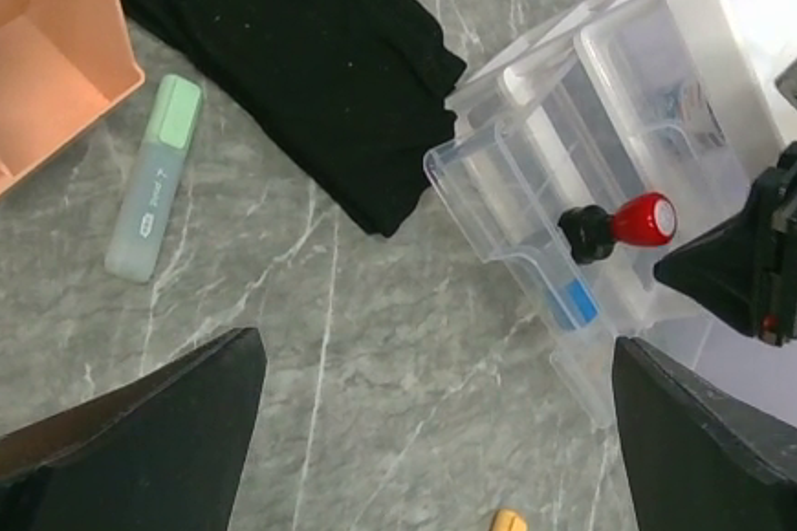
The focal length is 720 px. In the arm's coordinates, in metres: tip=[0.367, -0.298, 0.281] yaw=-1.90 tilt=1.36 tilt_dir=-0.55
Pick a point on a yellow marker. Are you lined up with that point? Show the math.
Yellow marker: at (510, 530)
Going straight down, the gripper lands at: (39, 450)
Offset right in the picture ≈ 0.299 m
Offset up in the picture ≈ -0.025 m
Picture right, in the arm's axes = (cos(yaw), sin(yaw)) = (cos(-1.90), sin(-1.90)) = (-0.323, -0.946)
Picture up, in the arm's axes = (-sin(yaw), cos(yaw)) = (0.946, -0.323)
Move = offset right · picture right + offset up · picture up = 0.299 · (-0.323, -0.946) + (-0.025) · (0.946, -0.323) = (-0.120, -0.275) m
Target = tip + move = (0.367, -0.298) + (-0.120, -0.275) = (0.247, -0.573) m
Distance to move = √((-0.120)² + (-0.275)²) = 0.300 m
Lined up (within 0.02 m)? 0.300 ≥ 0.02, so no
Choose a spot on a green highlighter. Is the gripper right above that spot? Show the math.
Green highlighter: at (134, 246)
Going straight down, the gripper lands at: (39, 450)
Offset right in the picture ≈ 0.018 m
Offset up in the picture ≈ 0.101 m
Picture right, in the arm's axes = (cos(yaw), sin(yaw)) = (cos(-1.90), sin(-1.90)) = (-0.323, -0.946)
Picture up, in the arm's axes = (-sin(yaw), cos(yaw)) = (0.946, -0.323)
Move = offset right · picture right + offset up · picture up = 0.018 · (-0.323, -0.946) + 0.101 · (0.946, -0.323) = (0.090, -0.050) m
Target = tip + move = (0.367, -0.298) + (0.090, -0.050) = (0.457, -0.348) m
Distance to move = √(0.090² + (-0.050)²) = 0.103 m
Lined up (within 0.02 m)? 0.103 ≥ 0.02, so no
